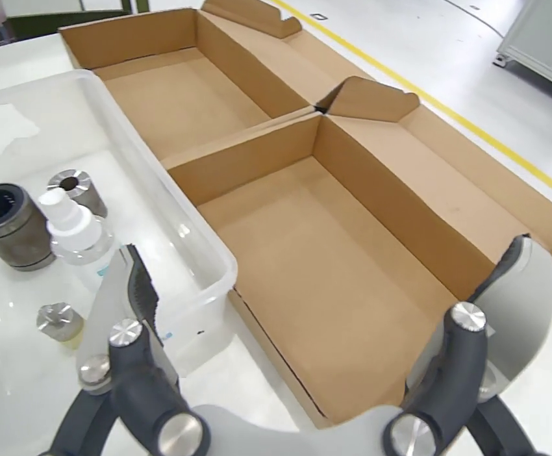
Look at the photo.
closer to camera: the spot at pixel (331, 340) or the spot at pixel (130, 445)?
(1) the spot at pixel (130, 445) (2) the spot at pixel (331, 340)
1

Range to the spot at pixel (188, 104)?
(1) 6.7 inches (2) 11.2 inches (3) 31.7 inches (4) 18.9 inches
4

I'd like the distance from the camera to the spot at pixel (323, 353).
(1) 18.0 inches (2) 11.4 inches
2

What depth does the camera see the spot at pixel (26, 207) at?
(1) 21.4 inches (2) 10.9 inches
2

